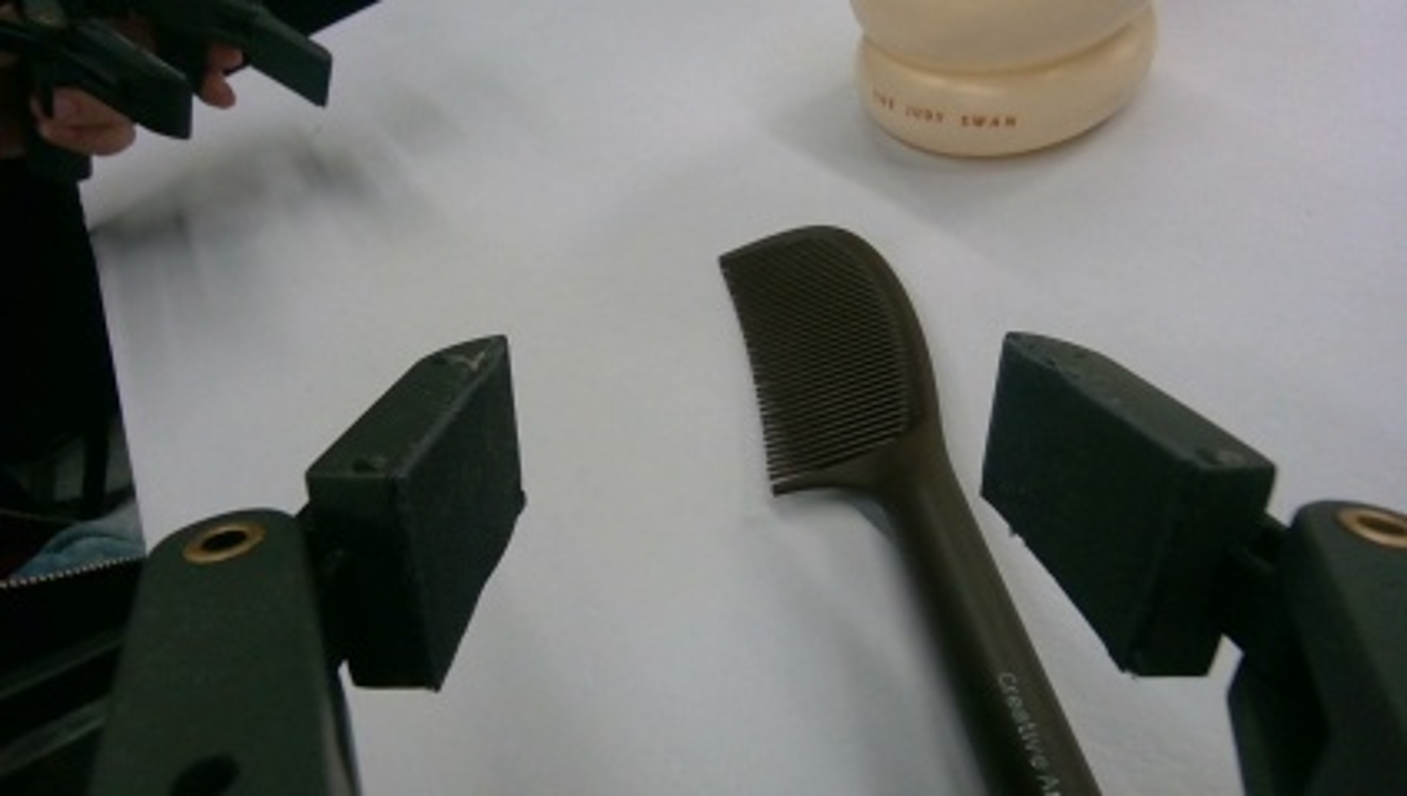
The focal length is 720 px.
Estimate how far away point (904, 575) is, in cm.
17.2
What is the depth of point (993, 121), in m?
0.238
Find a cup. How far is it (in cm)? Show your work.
Location: (1000, 64)
Edges: (857, 77), (1143, 77)
Size in the image = 1143 - 857 = 286 px
Actual size ≈ 9.5 cm
Depth = focal length · actual size / size in the image = 720 · 9.5 / 286 = 23.9 cm
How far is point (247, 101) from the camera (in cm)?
46.0
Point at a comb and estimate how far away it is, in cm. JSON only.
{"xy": [847, 376], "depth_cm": 20.5}
